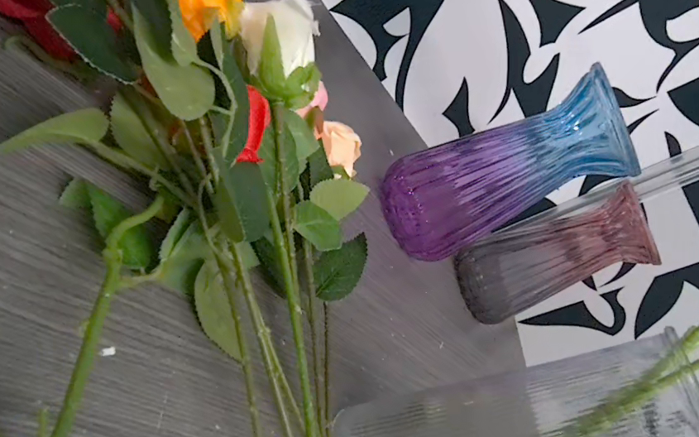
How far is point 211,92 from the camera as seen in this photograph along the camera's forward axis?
9.57 inches

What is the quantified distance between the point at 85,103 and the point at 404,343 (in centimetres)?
31.9

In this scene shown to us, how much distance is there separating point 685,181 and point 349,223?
0.692 meters

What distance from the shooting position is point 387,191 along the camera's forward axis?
0.553m

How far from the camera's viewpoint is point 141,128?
0.855ft

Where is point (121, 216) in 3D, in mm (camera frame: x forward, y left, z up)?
(239, 98, 0)

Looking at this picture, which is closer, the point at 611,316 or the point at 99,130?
the point at 99,130

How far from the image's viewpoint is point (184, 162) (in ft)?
0.852

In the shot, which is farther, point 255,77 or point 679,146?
point 679,146

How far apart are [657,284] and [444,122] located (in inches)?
16.04

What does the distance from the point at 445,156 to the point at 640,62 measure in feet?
1.338

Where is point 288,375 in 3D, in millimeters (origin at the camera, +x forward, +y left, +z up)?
(325, 36, -88)

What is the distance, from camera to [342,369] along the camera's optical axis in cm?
37.9

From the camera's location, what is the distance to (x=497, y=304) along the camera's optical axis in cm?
67.0

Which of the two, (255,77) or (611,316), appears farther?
(611,316)

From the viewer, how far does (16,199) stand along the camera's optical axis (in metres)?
0.218

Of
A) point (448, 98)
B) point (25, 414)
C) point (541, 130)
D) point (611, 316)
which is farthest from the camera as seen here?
point (611, 316)

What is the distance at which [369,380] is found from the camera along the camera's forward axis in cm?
40.6

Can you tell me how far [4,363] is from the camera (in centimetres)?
19.0

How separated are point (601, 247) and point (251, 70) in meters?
0.467

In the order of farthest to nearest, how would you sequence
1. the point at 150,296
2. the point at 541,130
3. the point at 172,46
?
1. the point at 541,130
2. the point at 150,296
3. the point at 172,46

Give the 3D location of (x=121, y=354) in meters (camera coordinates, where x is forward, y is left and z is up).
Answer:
(0.231, 0.097, -0.054)

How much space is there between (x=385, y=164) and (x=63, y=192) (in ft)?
1.364
